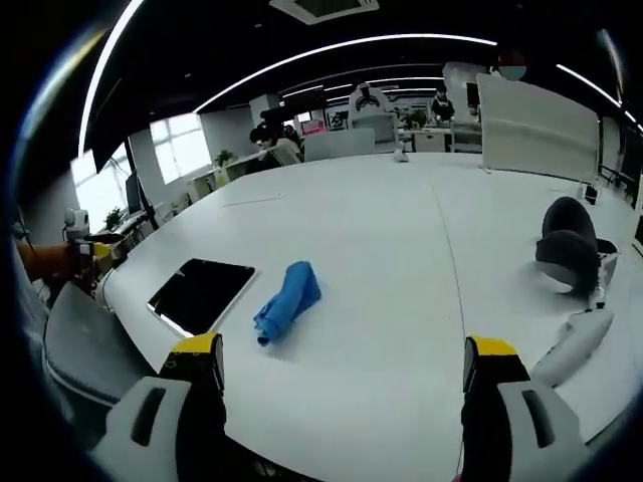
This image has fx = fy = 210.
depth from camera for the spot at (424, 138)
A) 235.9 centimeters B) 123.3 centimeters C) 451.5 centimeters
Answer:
A
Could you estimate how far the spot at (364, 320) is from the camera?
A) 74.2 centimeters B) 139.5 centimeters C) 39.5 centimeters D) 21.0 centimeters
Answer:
D
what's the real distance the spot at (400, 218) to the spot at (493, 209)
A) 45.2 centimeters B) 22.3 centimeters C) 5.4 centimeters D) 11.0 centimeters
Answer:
B
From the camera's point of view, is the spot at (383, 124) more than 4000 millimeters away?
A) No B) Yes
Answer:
A
